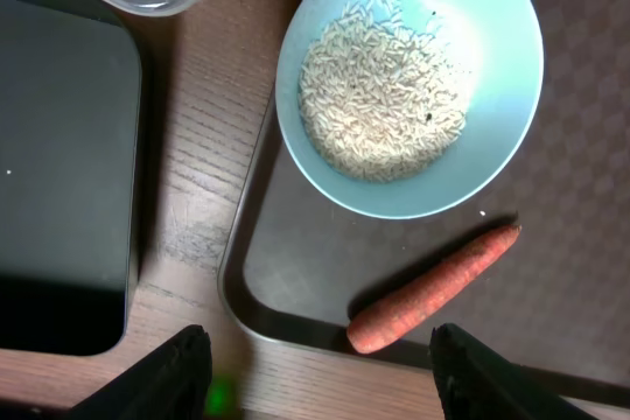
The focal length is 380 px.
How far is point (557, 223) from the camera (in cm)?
25.5
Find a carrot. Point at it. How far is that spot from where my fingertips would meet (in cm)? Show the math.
Where the fingertips would meet: at (314, 344), depth ≈ 9.5 cm
Carrot: at (393, 315), depth ≈ 24.2 cm
Forward = object depth − fingertip depth = 24.2 − 9.5 = 14.7 cm
Right of the fingertips ≈ 4.9 cm
Down from the fingertips ≈ 3.3 cm
Distance = √(forward² + right² + down²) = √(14.7² + 4.9² + 3.3²) = 15.8 cm
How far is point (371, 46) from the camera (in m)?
0.19
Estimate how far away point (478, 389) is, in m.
0.07
